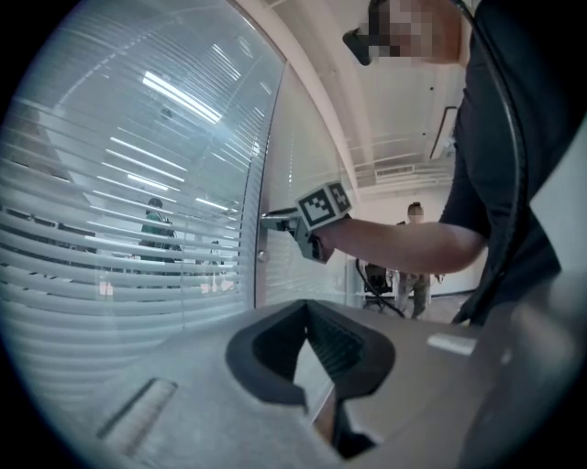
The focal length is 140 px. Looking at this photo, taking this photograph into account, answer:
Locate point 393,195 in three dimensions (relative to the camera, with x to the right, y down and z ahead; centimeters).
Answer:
(253.4, -95.7, 319.3)

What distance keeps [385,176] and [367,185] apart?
61.1cm

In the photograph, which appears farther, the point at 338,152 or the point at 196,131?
the point at 338,152

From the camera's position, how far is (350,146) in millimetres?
2687

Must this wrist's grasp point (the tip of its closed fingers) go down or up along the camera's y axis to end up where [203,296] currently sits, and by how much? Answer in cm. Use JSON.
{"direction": "down", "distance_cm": 7.4}

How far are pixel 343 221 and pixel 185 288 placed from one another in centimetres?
31.5

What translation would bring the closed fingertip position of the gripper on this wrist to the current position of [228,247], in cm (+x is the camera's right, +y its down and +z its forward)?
(-16.1, -1.7, 18.0)

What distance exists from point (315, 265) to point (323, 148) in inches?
35.32

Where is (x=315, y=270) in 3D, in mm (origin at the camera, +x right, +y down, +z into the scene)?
(92, 193, 665)

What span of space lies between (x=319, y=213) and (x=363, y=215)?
3665 millimetres

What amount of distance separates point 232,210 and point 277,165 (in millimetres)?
256

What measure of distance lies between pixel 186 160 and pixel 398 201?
163.16 inches

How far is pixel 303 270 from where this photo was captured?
0.56 m

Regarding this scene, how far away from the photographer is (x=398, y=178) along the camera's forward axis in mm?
2608

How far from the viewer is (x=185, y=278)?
20.5 centimetres

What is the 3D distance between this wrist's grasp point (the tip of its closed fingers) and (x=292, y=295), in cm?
40.4

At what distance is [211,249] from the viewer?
25.6 centimetres

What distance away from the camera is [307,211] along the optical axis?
0.24 meters

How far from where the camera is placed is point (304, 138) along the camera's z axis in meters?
0.69

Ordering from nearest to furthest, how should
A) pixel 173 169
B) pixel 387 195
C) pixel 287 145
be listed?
pixel 173 169
pixel 287 145
pixel 387 195

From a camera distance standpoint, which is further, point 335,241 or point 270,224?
point 270,224

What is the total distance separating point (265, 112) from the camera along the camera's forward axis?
422 mm

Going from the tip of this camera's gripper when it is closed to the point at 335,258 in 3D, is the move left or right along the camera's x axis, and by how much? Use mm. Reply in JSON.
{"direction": "right", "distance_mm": 261}

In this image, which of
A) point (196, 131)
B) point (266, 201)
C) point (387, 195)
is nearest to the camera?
point (196, 131)

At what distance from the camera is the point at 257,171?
0.38 m

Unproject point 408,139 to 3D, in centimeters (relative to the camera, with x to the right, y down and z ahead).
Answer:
(235.7, -195.4, 213.8)

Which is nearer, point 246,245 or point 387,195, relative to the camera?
point 246,245
